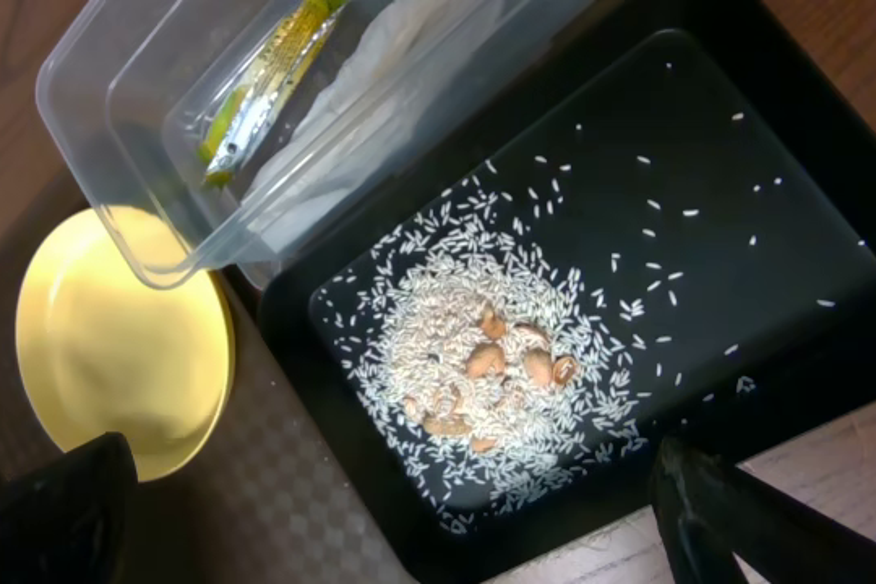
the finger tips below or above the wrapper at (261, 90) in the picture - Below.
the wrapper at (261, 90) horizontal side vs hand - Left.
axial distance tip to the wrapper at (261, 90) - 231 millimeters.
